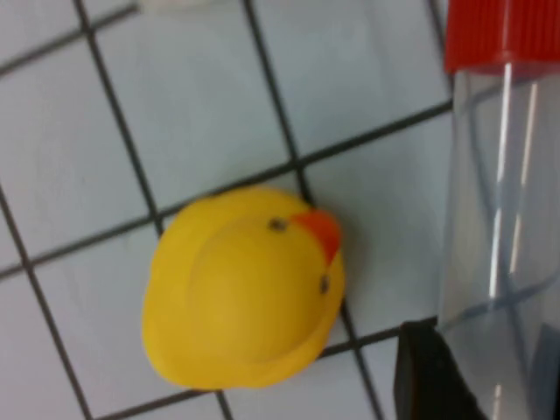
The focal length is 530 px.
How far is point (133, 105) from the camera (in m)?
0.144
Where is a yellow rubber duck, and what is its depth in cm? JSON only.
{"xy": [246, 290], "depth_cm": 10.2}
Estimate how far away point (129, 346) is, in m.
0.154
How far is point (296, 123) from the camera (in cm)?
13.9
